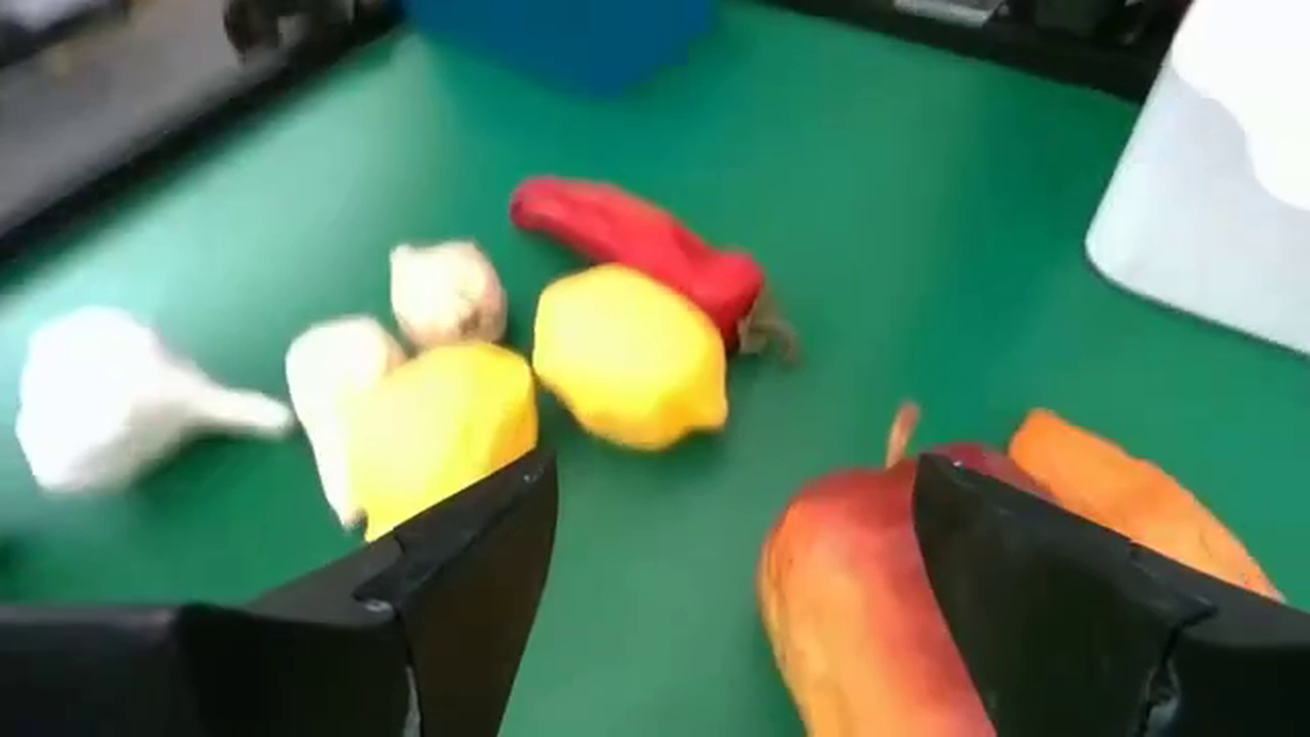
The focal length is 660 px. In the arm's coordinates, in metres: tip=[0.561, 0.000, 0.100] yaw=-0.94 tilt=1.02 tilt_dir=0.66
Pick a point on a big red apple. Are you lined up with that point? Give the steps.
Big red apple: at (860, 604)
Where the gripper would land if lowered straight down: (712, 663)
Offset right in the picture ≈ 0.028 m
Offset up in the picture ≈ -0.007 m (measured in the arm's xy plane; from this camera angle, the point appears above the landing spot)
Picture right, in the arm's axes = (cos(yaw), sin(yaw)) = (cos(-0.94), sin(-0.94)) = (0.590, -0.808)
Picture up, in the arm's axes = (-sin(yaw), cos(yaw)) = (0.808, 0.590)
Move = offset right × picture right + offset up × picture up = 0.028 × (0.590, -0.808) + (-0.007) × (0.808, 0.590) = (0.011, -0.027) m
Goal = tip + move = (0.561, 0.000) + (0.011, -0.027) = (0.572, -0.027) m
Distance to move = √(0.011² + (-0.027)²) = 0.029 m
Lined up (within 0.02 m)? 0.029 ≥ 0.02, so no
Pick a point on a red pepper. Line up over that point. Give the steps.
Red pepper: at (635, 236)
Where the gripper would land if lowered straight down: (712, 663)
Offset right in the picture ≈ -0.023 m
Offset up in the picture ≈ 0.141 m
Picture right, in the arm's axes = (cos(yaw), sin(yaw)) = (cos(-0.94), sin(-0.94)) = (0.590, -0.808)
Picture up, in the arm's axes = (-sin(yaw), cos(yaw)) = (0.808, 0.590)
Move = offset right × picture right + offset up × picture up = -0.023 × (0.590, -0.808) + 0.141 × (0.808, 0.590) = (0.100, 0.102) m
Goal = tip + move = (0.561, 0.000) + (0.100, 0.102) = (0.661, 0.102) m
Distance to move = √(0.100² + 0.102²) = 0.143 m
Lined up to begin with (within 0.02 m)? 0.143 ≥ 0.02, so no
